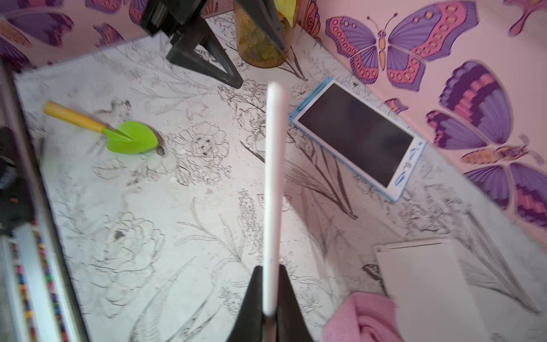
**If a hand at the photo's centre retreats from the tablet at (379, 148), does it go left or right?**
left

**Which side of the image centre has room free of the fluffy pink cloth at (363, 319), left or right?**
left

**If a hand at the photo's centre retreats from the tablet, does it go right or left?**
left

